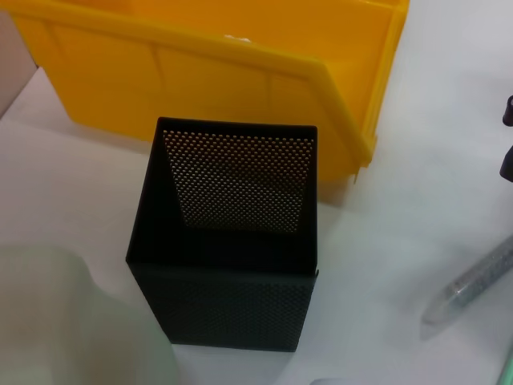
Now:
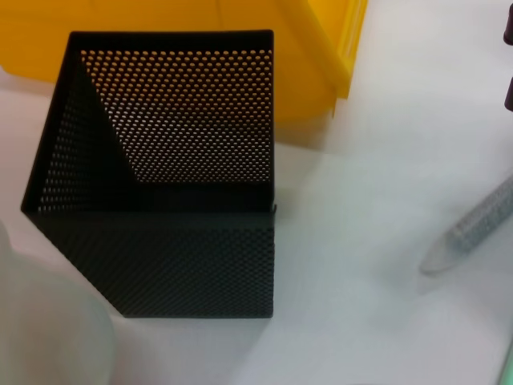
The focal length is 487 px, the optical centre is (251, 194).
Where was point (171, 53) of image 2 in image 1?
[234, 136]
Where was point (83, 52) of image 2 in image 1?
[165, 131]
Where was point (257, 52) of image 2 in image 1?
[302, 140]
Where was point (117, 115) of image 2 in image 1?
[180, 175]
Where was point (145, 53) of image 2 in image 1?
[213, 135]
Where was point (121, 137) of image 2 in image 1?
[179, 191]
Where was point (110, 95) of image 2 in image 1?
[178, 161]
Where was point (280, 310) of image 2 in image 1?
[303, 346]
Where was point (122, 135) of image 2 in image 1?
[180, 190]
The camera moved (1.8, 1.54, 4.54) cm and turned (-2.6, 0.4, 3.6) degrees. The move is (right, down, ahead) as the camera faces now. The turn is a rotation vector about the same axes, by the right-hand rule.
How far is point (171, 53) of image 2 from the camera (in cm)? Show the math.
Same point in image 1: (234, 136)
Lens distortion: small
Corrected for the turn = (234, 136) rotated by (2.6, -0.4, -3.6) degrees = (226, 115)
Shift in y = 115 − 53 = 62 px
Pixels from centre = 115 − 194 = -79 px
Depth = (focal length × move down − pixels from centre × move ahead) ÷ shift = (487 × 1.54 − (-79) × 4.54) ÷ 62 = (749.98 − (-358.66)) ÷ 62 = 1108.64 ÷ 62 = 17.9 cm
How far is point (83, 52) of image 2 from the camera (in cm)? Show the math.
Same point in image 1: (165, 131)
Lens distortion: small
Corrected for the turn = (165, 131) rotated by (2.6, -0.4, -3.6) degrees = (156, 114)
Shift in x = 156 − 83 = 73 px
Pixels from centre = 156 − 251 = -95 px
Depth = (focal length × move right − pixels from centre × move ahead) ÷ shift = (487 × 1.8 − (-95) × 4.54) ÷ 73 = (876.6 − (-431.3)) ÷ 73 = 1307.9 ÷ 73 = 17.9 cm
